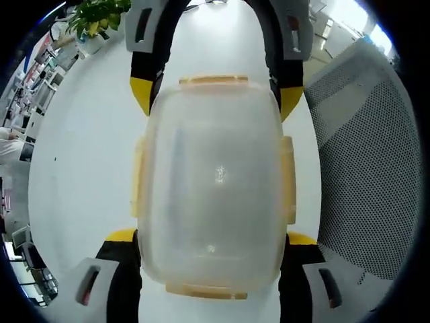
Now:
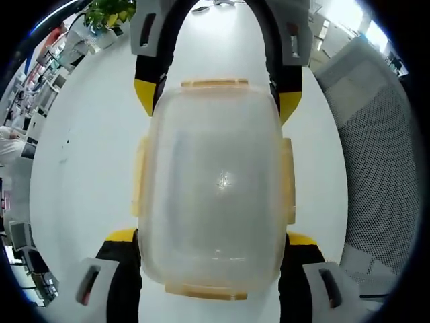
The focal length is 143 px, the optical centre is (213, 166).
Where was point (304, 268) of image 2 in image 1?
on the gripper
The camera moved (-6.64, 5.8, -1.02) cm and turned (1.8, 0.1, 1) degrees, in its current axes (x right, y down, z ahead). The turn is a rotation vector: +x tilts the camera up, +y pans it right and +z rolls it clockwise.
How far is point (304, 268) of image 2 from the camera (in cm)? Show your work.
Match in image 1: it moves with the camera, so can't triangulate
Estimated depth ≈ 4.7 cm
